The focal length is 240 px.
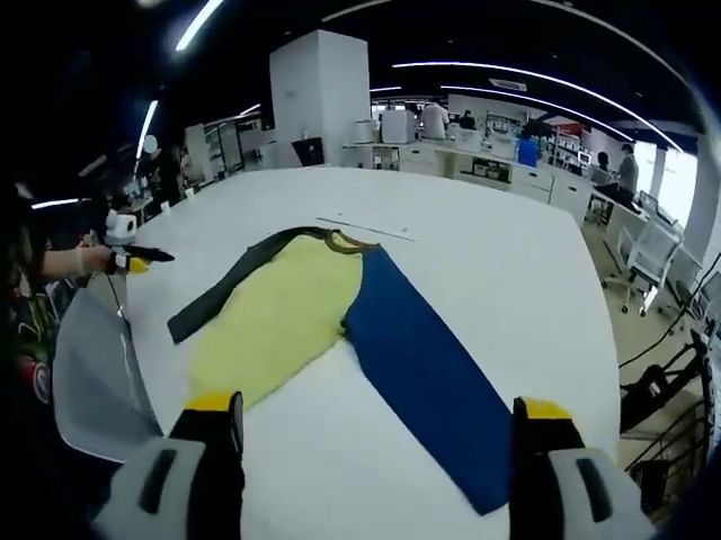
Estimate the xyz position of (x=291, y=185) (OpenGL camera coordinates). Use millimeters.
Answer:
(-386, 482, -996)

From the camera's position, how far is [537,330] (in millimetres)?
288

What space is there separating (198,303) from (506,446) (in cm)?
53.0

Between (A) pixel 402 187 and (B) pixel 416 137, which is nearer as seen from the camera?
(A) pixel 402 187

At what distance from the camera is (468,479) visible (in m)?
0.15

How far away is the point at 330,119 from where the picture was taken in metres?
2.39

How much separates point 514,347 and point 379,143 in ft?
8.80

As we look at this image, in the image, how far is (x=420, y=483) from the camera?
16.1 centimetres

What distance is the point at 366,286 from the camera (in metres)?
0.38

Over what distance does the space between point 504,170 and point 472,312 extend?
476.4 centimetres

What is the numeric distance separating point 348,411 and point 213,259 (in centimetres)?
51.1

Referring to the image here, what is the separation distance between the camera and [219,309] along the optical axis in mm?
355

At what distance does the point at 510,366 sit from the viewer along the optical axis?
9.89 inches

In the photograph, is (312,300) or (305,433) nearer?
(305,433)

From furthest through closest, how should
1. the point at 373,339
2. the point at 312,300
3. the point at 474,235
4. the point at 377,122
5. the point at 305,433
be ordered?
the point at 377,122, the point at 474,235, the point at 312,300, the point at 373,339, the point at 305,433

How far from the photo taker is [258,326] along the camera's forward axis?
318 mm

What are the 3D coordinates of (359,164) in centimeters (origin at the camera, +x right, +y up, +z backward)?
(-18.6, 171.0, -299.3)

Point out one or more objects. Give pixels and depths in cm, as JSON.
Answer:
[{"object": "blue sleeve", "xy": [428, 360], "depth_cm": 26.7}, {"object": "dark sleeve", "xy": [225, 295], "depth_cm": 37.5}, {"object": "thin pale strip", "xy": [366, 227], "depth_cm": 56.0}]
